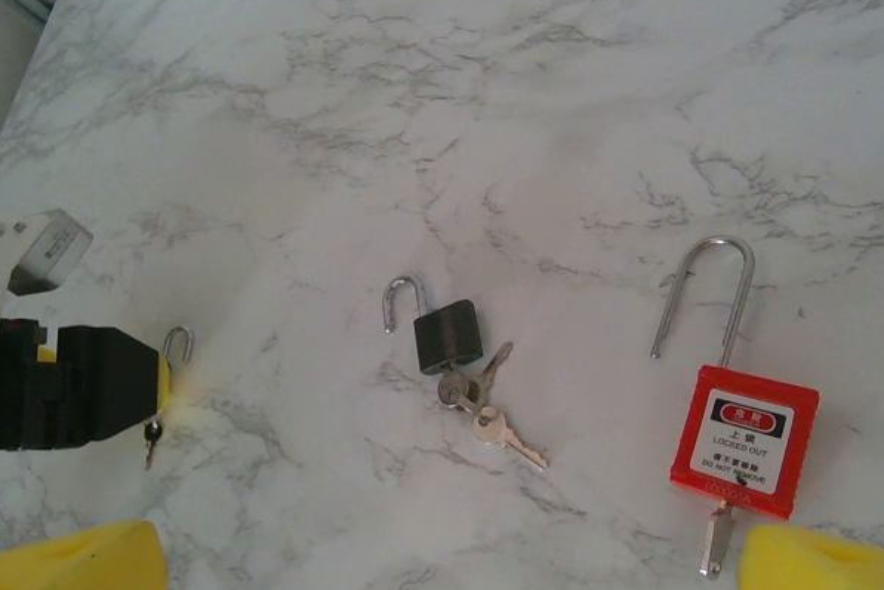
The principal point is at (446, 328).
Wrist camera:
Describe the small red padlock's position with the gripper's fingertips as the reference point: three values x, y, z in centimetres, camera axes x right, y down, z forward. (10.4, -0.2, 10.8)
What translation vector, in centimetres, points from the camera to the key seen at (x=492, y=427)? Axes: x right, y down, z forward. (2.1, 4.5, 26.4)
